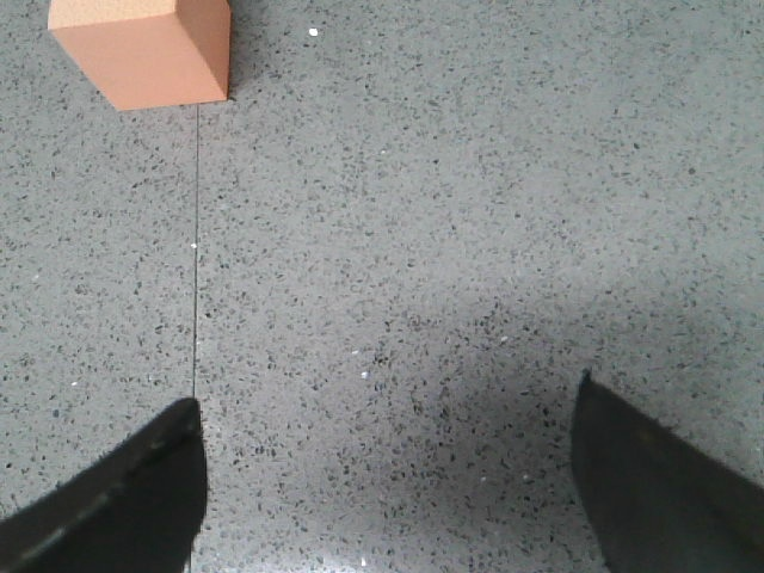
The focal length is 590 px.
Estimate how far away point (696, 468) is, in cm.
8.1
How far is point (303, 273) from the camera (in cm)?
27.6
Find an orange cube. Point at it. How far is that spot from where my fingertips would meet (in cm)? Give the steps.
Where the fingertips would meet: pixel (393, 434), depth ≈ 11.7 cm
Orange cube: pixel (147, 48), depth ≈ 27.3 cm
Forward = object depth - fingertip depth = 27.3 - 11.7 = 15.6 cm
Right of the fingertips ≈ -10.9 cm
Down from the fingertips ≈ -13.5 cm
Distance = √(forward² + right² + down²) = √(15.6² + (-10.9)² + (-13.5)²) = 23.3 cm
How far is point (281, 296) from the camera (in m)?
0.273
